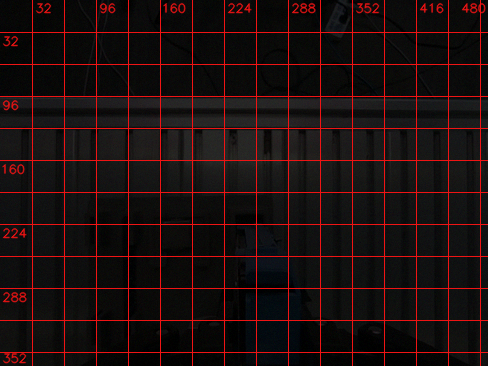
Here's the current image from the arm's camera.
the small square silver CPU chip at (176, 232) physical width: 3 cm
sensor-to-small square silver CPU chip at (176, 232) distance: 33 cm
